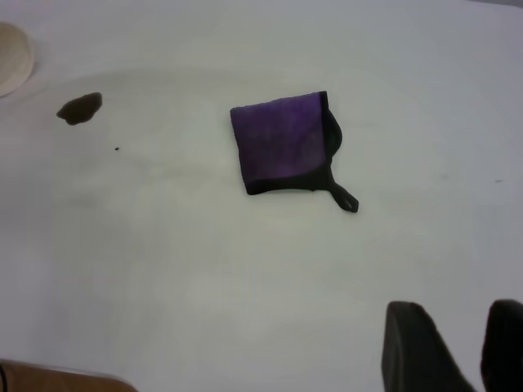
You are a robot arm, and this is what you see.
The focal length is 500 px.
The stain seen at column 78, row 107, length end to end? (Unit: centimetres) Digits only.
5.2
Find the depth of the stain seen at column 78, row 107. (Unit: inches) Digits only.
23.6
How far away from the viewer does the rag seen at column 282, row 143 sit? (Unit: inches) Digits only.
22.2
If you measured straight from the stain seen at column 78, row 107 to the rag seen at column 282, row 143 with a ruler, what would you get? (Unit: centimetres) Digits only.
24.8
